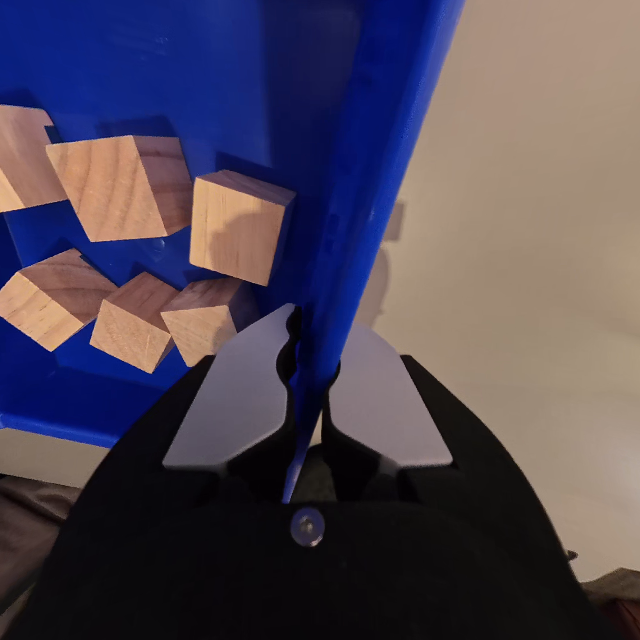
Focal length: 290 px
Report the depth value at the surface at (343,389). approx. 8.4 cm
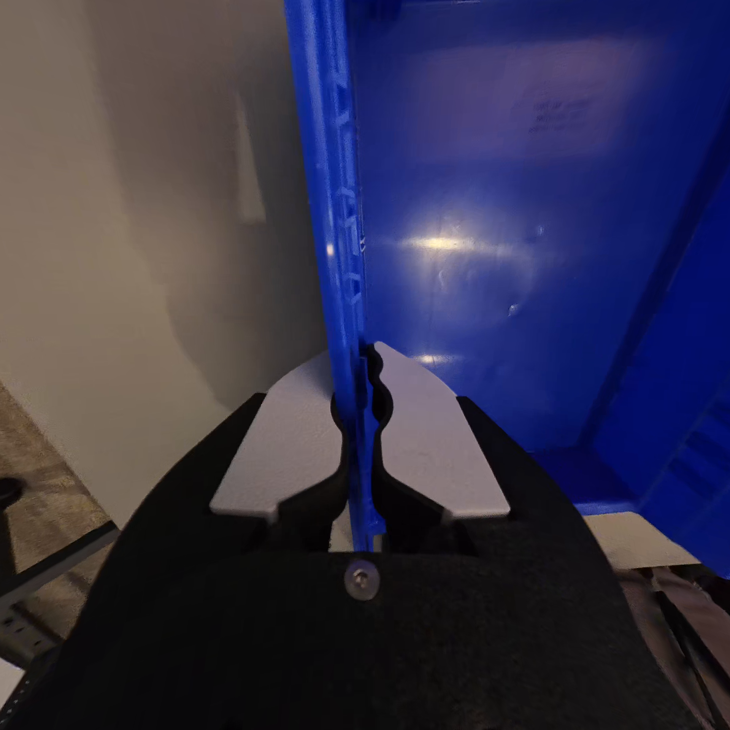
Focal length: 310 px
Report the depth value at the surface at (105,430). approx. 22.1 cm
